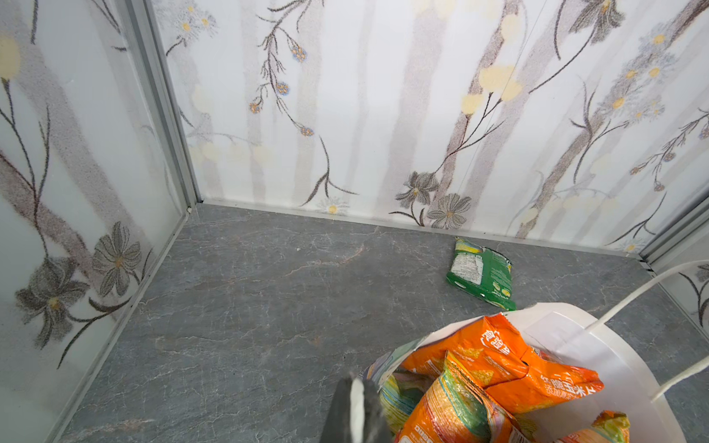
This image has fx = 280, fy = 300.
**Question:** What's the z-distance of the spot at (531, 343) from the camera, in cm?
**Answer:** 27 centimeters

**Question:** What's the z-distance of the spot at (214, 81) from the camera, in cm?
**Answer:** 50 centimeters

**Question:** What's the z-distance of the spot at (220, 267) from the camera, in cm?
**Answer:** 51 centimeters

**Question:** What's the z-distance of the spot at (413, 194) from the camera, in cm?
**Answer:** 66 centimeters

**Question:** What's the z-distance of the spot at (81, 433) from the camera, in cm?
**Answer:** 33 centimeters

